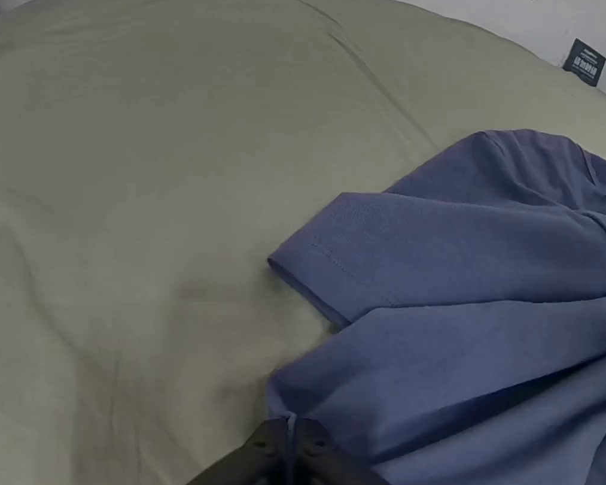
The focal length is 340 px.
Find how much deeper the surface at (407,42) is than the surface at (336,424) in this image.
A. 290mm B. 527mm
A
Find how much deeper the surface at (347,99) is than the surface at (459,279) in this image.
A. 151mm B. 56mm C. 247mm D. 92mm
D
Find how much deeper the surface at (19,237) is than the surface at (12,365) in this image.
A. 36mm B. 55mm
A
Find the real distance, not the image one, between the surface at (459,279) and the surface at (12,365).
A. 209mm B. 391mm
A
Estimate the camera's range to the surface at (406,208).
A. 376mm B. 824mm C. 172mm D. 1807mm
C
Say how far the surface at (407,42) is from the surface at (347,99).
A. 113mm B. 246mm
B
